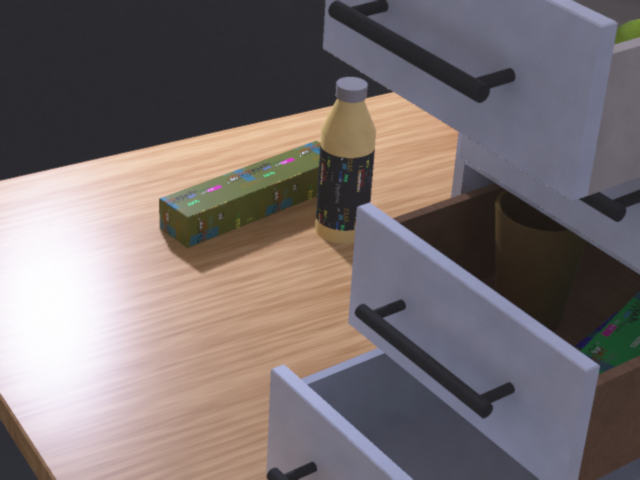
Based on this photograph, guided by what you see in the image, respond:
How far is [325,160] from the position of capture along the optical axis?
4.546 feet

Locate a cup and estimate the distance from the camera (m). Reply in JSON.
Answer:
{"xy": [534, 260], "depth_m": 1.033}

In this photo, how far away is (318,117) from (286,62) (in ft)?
6.908

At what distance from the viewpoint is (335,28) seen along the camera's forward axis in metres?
0.916

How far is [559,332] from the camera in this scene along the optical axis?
1082mm

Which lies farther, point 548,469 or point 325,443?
point 325,443

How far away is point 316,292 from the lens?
1.347 m

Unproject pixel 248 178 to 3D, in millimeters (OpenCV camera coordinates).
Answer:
(-73, -63, 1453)

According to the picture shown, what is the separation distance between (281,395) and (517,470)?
0.211 metres

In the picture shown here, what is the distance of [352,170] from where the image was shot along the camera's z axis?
138.0 cm

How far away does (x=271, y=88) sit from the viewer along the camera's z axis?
3599mm

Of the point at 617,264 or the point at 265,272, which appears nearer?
the point at 617,264

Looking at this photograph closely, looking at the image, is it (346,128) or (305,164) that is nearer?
(346,128)

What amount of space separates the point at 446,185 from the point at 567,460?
658 mm

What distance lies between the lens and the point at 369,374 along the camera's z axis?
3.635ft

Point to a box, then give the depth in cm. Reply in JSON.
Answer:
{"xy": [241, 196], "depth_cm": 142.1}

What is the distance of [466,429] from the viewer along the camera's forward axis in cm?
116.3

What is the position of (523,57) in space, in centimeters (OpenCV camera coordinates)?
(11.2, -10.0, 77.9)

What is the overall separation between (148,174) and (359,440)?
0.614 metres
